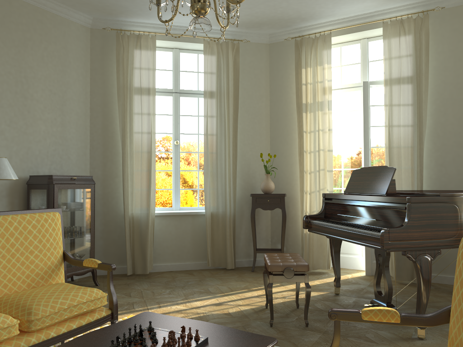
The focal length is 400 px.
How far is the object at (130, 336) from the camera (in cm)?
193.4
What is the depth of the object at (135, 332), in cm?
197.0
